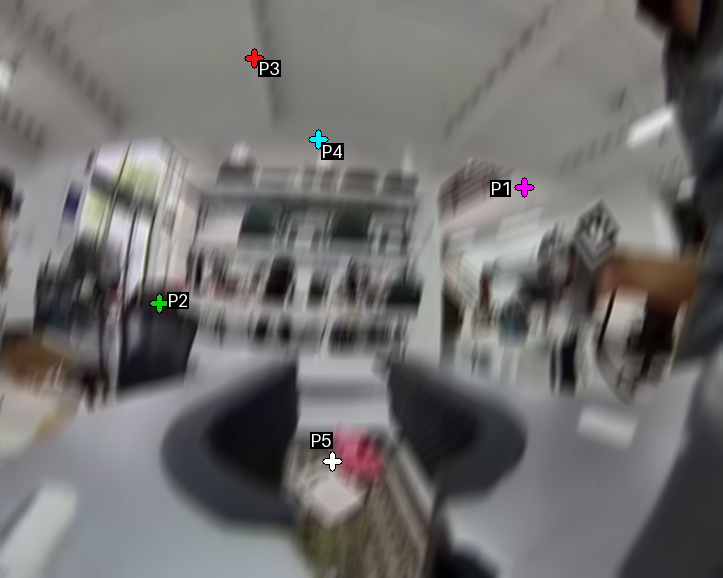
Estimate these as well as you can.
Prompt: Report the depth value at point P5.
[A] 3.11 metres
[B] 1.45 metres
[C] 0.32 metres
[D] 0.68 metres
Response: D

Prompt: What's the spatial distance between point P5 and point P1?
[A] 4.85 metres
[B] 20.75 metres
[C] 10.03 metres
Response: A

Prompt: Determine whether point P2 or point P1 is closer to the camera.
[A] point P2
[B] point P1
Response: A

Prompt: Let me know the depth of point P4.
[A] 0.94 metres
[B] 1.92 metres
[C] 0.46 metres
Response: B

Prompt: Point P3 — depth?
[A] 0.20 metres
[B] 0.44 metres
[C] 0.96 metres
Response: C

